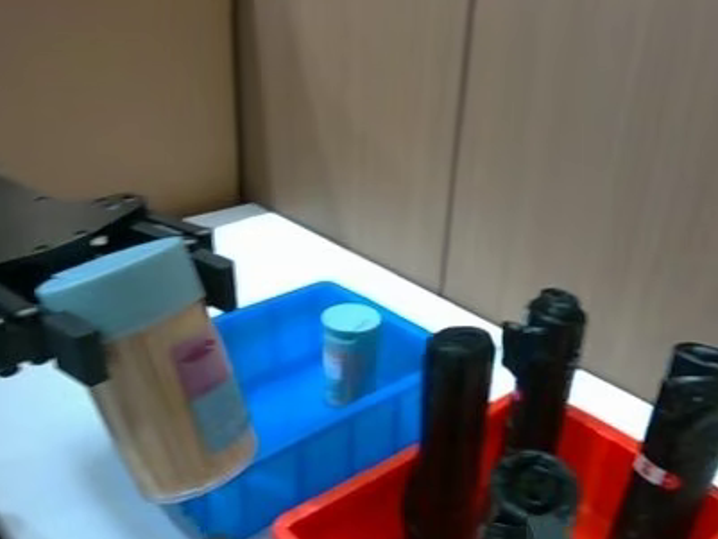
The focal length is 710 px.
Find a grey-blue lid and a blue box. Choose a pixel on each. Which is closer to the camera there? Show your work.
Grey-blue lid: at (131, 289), depth ≈ 21.5 cm
Blue box: at (316, 443), depth ≈ 47.9 cm
Compare the depths: 21.5 < 47.9
Answer: grey-blue lid
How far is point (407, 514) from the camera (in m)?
0.446
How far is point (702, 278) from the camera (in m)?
0.570
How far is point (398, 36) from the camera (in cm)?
73.1
